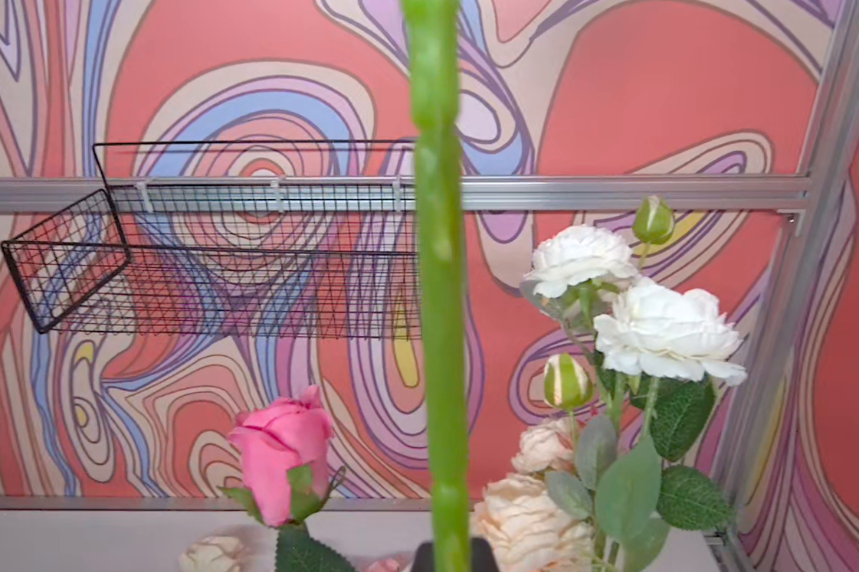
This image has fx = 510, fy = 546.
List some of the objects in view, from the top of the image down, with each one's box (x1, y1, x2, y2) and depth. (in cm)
- black wire basket: [2, 138, 418, 338]; 63.6 cm
- white flower: [526, 224, 639, 299]; 32.3 cm
- white flower: [594, 279, 746, 385]; 26.4 cm
- white flower: [512, 416, 577, 475]; 32.1 cm

